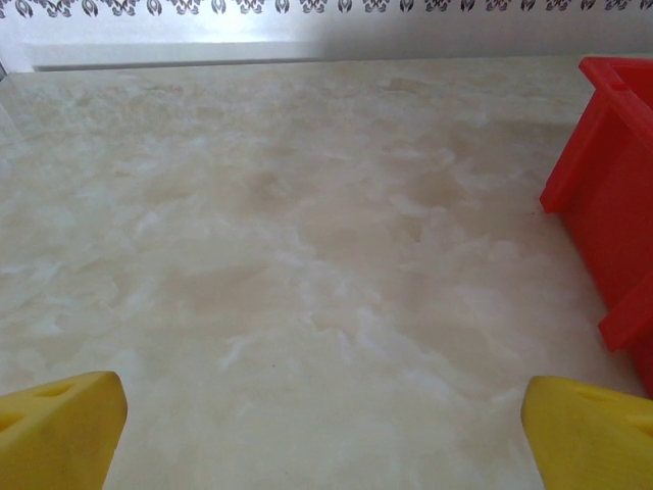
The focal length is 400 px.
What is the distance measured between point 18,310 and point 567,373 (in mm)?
258

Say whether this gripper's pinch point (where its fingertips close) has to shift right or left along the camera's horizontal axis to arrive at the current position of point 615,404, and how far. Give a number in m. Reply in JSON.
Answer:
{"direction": "right", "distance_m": 0.055}

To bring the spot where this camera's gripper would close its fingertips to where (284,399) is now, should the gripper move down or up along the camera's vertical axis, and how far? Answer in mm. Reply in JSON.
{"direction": "down", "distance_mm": 28}

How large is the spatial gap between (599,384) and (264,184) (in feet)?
0.677

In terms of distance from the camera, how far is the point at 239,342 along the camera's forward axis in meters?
0.184

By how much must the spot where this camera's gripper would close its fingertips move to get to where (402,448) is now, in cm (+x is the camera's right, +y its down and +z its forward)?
(3.1, 4.2, 5.9)

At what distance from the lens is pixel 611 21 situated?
1.318ft

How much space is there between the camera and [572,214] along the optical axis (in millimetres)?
227

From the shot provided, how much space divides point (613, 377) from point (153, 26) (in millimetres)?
450

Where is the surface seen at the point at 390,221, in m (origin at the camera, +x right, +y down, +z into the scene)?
(0.042, -0.016, 0.238)

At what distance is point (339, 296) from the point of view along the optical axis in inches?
7.93

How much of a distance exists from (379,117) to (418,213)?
11.3 cm

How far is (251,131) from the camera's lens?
0.305 metres

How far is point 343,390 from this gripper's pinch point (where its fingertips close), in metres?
0.079

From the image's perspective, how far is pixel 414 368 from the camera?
0.575 feet

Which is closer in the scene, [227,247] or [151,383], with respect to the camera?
[151,383]

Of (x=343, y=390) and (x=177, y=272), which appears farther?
(x=177, y=272)

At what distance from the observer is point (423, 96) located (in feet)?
1.122

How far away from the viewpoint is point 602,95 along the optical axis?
19.1 cm

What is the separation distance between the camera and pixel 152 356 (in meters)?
0.179

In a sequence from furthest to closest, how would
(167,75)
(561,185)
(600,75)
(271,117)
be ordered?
(167,75) → (271,117) → (561,185) → (600,75)

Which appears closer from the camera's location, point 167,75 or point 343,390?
point 343,390

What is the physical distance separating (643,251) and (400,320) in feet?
0.353

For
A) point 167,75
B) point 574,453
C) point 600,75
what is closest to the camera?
point 574,453

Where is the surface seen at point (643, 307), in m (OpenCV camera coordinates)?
(0.128, 0.023, 0.157)

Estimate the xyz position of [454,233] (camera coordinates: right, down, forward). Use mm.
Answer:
(78, -9, 231)

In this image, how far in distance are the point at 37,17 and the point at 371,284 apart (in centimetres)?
41.2
